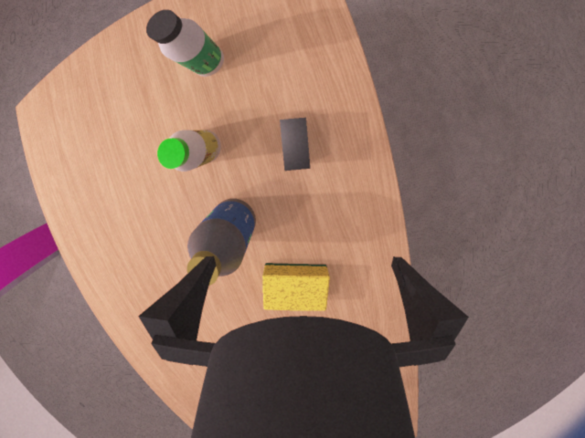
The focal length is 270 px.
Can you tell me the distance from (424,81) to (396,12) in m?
0.350

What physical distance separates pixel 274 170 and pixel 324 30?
0.660ft

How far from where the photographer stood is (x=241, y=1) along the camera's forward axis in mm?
277

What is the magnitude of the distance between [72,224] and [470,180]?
4.899 feet

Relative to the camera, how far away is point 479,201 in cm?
116.5

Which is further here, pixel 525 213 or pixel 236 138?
pixel 525 213

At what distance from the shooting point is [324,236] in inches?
14.98

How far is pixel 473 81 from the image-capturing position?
3.208 ft

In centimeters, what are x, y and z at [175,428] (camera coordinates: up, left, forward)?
(-194.4, 111.4, 182.8)

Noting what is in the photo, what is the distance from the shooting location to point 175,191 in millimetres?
359

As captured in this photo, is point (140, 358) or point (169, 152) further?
point (140, 358)

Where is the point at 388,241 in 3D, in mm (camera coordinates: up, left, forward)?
(-33, -141, 383)

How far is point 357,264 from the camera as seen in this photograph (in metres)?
0.395

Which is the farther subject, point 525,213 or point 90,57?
point 525,213

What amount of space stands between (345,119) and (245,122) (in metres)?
0.129

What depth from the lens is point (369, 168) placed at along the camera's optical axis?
35.0 centimetres

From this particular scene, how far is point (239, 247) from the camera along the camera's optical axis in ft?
0.880
